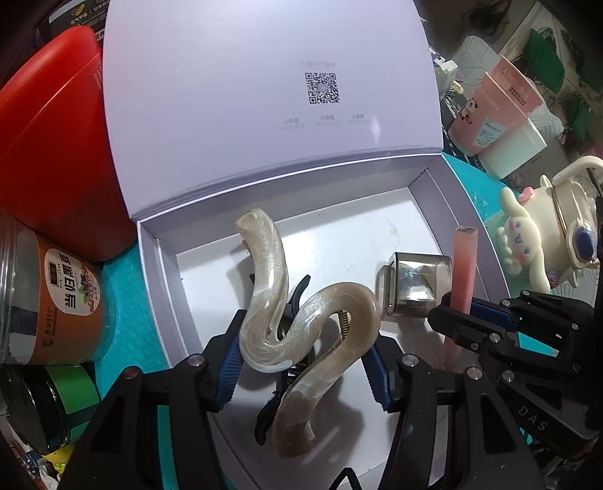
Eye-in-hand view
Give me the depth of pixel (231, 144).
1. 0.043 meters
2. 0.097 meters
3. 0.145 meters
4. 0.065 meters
2.
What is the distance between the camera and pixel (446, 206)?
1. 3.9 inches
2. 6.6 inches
2.
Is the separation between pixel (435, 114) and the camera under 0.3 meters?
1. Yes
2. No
1.
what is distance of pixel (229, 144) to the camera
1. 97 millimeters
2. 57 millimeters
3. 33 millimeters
1.
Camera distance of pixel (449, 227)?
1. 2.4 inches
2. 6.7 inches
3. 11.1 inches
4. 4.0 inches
2.
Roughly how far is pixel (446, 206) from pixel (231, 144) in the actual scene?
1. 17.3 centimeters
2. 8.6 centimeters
1.
